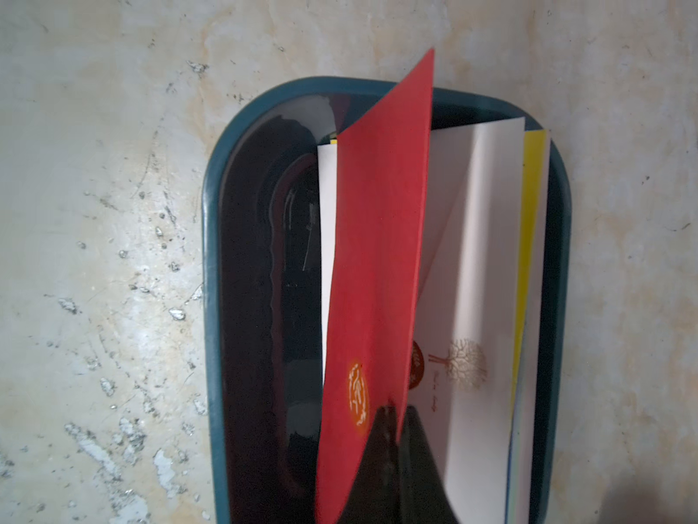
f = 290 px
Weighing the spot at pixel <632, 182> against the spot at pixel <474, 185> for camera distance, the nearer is the spot at pixel <474, 185>.
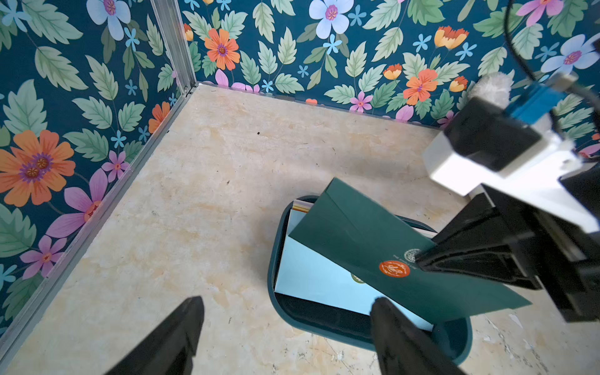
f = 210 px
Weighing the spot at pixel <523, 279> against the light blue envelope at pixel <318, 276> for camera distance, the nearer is the spot at pixel <523, 279>.
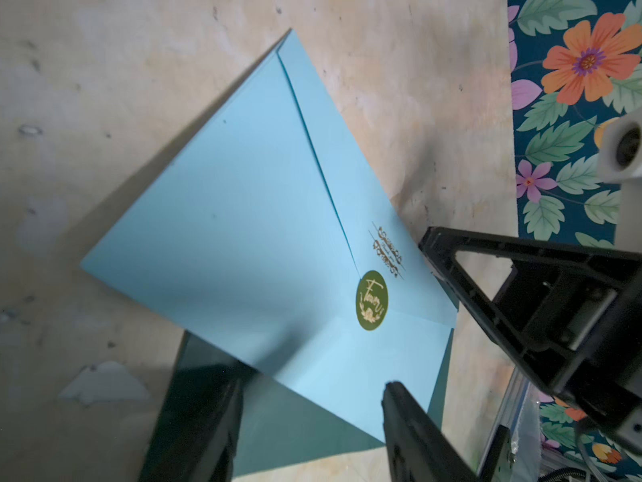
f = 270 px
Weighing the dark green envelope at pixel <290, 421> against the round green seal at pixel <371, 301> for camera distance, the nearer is the dark green envelope.
